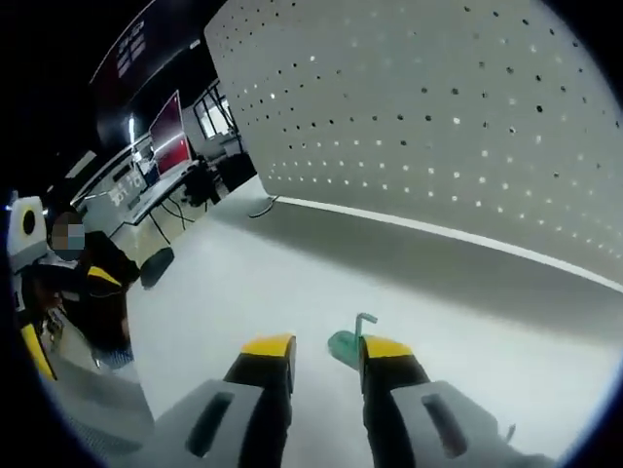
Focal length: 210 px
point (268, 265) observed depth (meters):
0.248
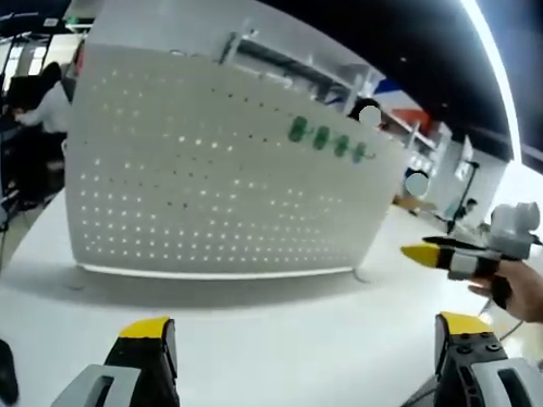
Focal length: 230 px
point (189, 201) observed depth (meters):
0.360
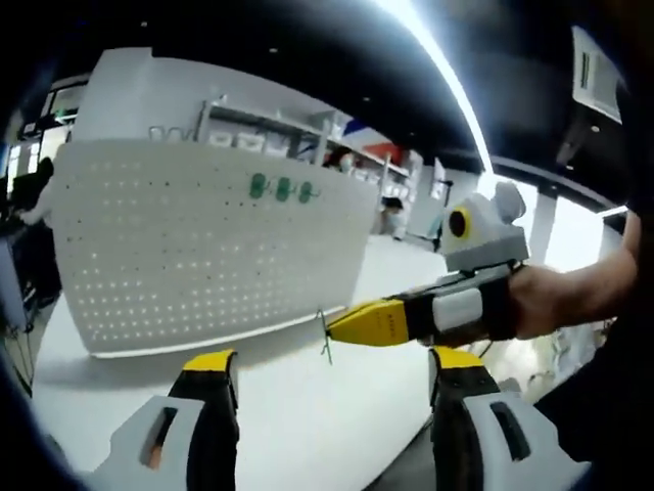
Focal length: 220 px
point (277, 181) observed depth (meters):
0.364
